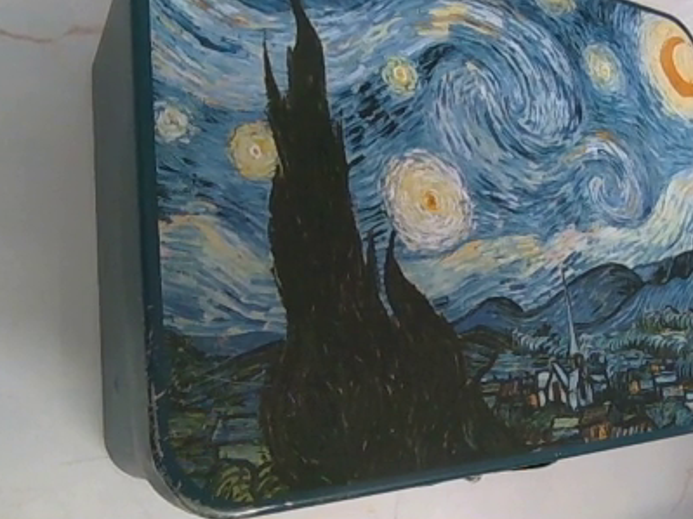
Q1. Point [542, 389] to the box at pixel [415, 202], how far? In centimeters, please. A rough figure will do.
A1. roughly 5cm

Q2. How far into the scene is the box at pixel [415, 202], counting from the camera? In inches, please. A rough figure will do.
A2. roughly 6in

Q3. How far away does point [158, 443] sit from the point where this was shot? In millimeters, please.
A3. roughly 118mm

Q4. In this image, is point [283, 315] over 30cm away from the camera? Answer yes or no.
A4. no

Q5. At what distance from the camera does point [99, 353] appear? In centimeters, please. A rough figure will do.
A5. roughly 19cm

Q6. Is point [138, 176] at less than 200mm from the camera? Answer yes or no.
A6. yes

